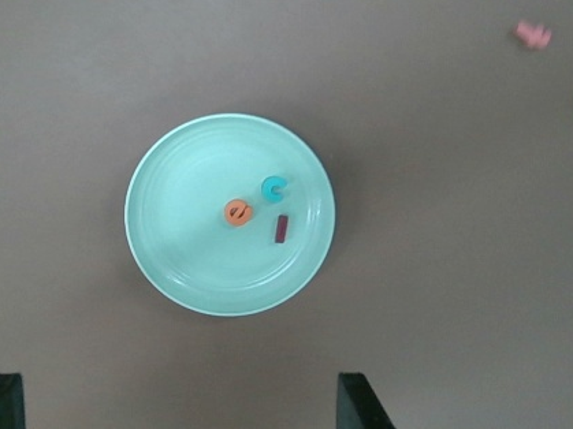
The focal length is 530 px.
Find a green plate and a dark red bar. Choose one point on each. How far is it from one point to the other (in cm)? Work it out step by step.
Green plate: pixel (219, 269), depth ~ 52.8 cm
Dark red bar: pixel (283, 219), depth ~ 51.8 cm
Difference across the image ~ 8.1 cm
Depth difference = 52.8 - 51.8 = 1.0 cm
Straight-line distance = sqrt(difference across the image**2 + depth difference**2) = sqrt(8.1**2 + 1.0**2) = 8.2 cm
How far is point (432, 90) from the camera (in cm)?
50.3
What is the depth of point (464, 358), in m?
0.559
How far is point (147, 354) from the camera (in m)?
0.553
